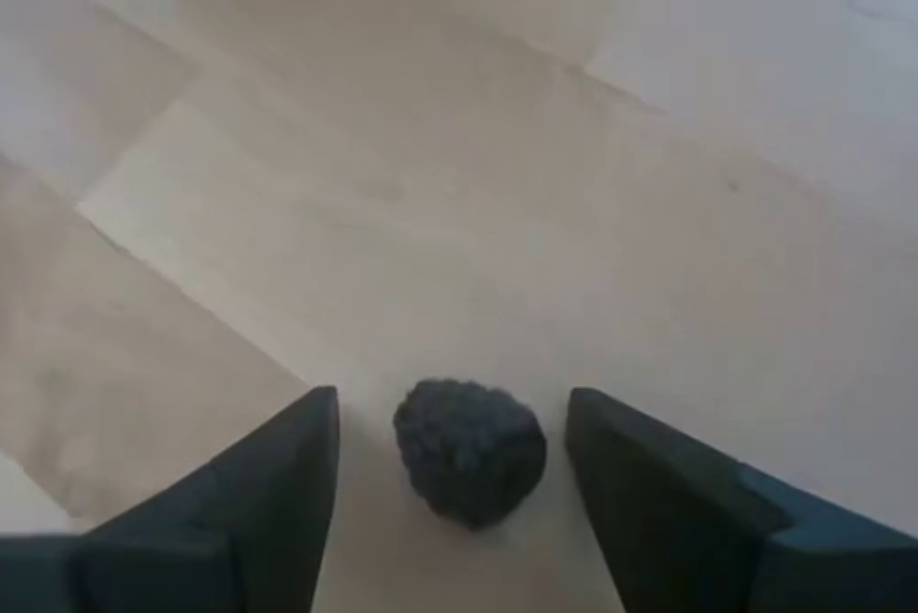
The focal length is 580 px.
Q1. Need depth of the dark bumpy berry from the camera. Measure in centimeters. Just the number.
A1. 10.0

